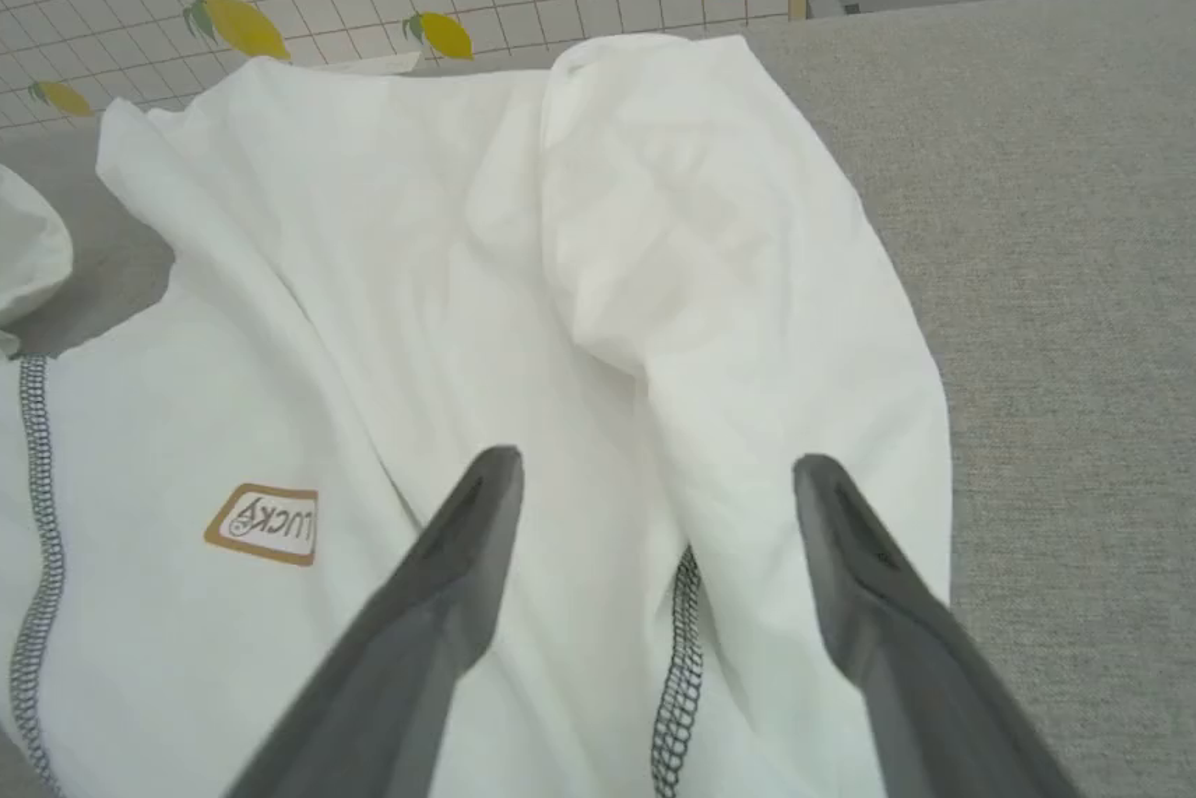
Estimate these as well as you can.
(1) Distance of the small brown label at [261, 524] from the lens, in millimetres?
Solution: roughly 207 millimetres
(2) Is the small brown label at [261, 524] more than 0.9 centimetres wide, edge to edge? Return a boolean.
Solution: true
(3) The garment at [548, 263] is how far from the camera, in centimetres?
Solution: roughly 21.7 centimetres
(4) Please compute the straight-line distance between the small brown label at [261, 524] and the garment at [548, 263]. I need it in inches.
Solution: roughly 4.7 inches
